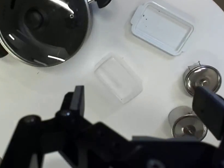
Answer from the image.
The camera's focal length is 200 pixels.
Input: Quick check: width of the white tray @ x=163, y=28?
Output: 10.5 cm
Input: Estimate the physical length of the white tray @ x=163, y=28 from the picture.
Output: 17.1 cm
